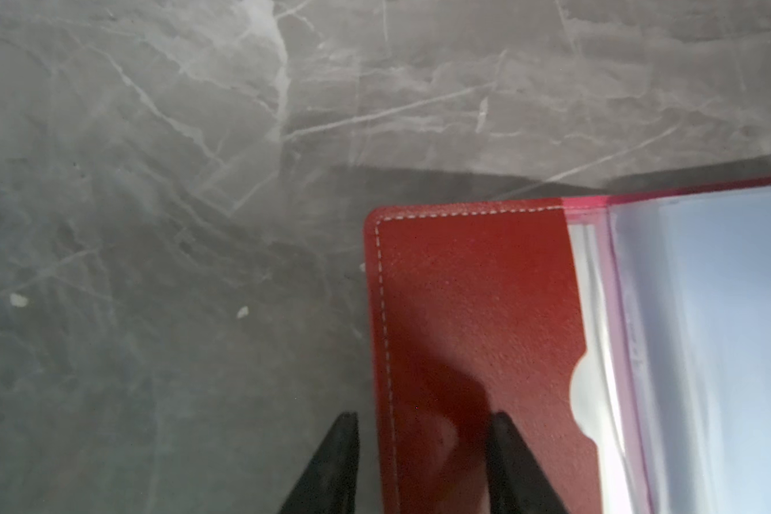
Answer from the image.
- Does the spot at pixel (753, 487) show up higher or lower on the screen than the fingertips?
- lower
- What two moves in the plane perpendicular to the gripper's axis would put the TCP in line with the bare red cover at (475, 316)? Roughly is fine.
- 1 cm to the right / 2 cm up
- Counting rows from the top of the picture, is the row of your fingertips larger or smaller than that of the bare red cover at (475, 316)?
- larger
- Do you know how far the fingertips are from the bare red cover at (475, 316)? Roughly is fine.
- 3 cm
